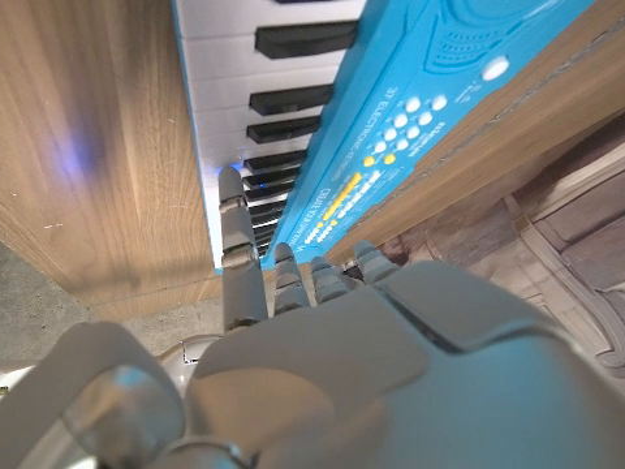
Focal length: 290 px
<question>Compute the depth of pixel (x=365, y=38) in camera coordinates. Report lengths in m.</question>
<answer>0.111m</answer>
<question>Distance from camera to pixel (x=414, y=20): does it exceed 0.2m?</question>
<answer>No</answer>
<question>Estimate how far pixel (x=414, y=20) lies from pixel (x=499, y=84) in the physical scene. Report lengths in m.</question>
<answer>0.075m</answer>
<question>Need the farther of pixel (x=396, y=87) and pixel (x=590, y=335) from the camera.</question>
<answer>Pixel (x=590, y=335)</answer>
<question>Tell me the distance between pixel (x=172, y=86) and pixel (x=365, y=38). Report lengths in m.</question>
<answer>0.096m</answer>
